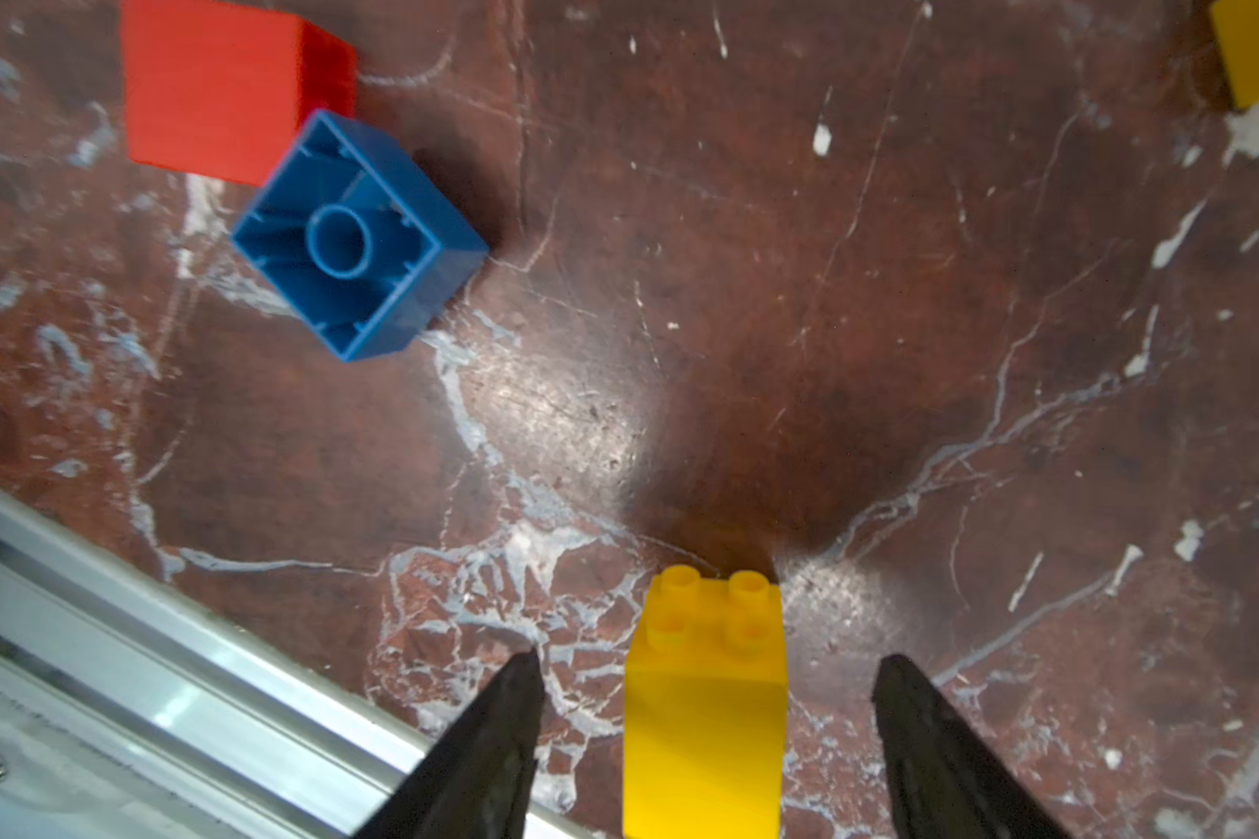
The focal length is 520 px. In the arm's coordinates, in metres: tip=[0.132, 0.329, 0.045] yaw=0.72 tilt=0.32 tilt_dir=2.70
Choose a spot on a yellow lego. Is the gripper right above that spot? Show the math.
Yellow lego: pixel (707, 657)
Where the gripper would land: (701, 647)
Error right in the picture ≈ 0.002 m
Error up in the picture ≈ -0.001 m
Picture right, in the arm's axes = (cos(yaw), sin(yaw)) = (cos(0.72), sin(0.72)) = (0.752, 0.659)
Picture up, in the arm's axes = (-sin(yaw), cos(yaw)) = (-0.659, 0.752)
Move = error right * picture right + error up * picture up = 0.002 * (0.752, 0.659) + (-0.001) * (-0.659, 0.752) = (0.002, 0.001) m
Target = tip + move = (0.132, 0.329) + (0.002, 0.001) = (0.134, 0.330) m
Length of the move = sqrt(0.002^2 + 0.001^2) = 0.002 m
Lined up (within 0.02 m)? 0.002 < 0.02, so yes
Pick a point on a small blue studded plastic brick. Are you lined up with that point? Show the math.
Small blue studded plastic brick: pixel (352, 233)
Where the gripper would land: (701, 647)
Error right in the picture ≈ -0.074 m
Error up in the picture ≈ 0.075 m
Picture right, in the arm's axes = (cos(yaw), sin(yaw)) = (cos(0.72), sin(0.72)) = (0.752, 0.659)
Picture up, in the arm's axes = (-sin(yaw), cos(yaw)) = (-0.659, 0.752)
Move = error right * picture right + error up * picture up = -0.074 * (0.752, 0.659) + 0.075 * (-0.659, 0.752) = (-0.105, 0.008) m
Target = tip + move = (0.132, 0.329) + (-0.105, 0.008) = (0.027, 0.337) m
Length of the move = sqrt((-0.105)^2 + 0.008^2) = 0.105 m
Lined up (within 0.02 m)? 0.105 >= 0.02, so no
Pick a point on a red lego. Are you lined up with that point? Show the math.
Red lego: pixel (229, 69)
Where the gripper would land: (701, 647)
Error right in the picture ≈ -0.097 m
Error up in the picture ≈ 0.105 m
Picture right, in the arm's axes = (cos(yaw), sin(yaw)) = (cos(0.72), sin(0.72)) = (0.752, 0.659)
Picture up, in the arm's axes = (-sin(yaw), cos(yaw)) = (-0.659, 0.752)
Move = error right * picture right + error up * picture up = -0.097 * (0.752, 0.659) + 0.105 * (-0.659, 0.752) = (-0.142, 0.015) m
Target = tip + move = (0.132, 0.329) + (-0.142, 0.015) = (-0.010, 0.344) m
Length of the move = sqrt((-0.142)^2 + 0.015^2) = 0.143 m
Lined up (within 0.02 m)? 0.143 >= 0.02, so no
